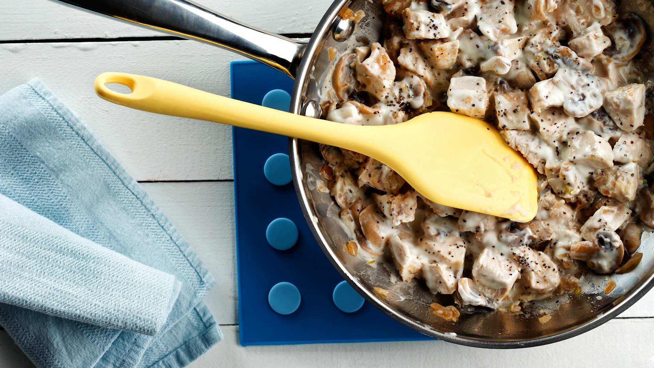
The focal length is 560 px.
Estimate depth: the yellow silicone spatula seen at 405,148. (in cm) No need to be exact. 33 centimeters
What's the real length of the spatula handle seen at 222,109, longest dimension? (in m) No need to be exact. 0.14 meters
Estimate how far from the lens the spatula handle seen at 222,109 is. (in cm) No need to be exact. 29 centimeters
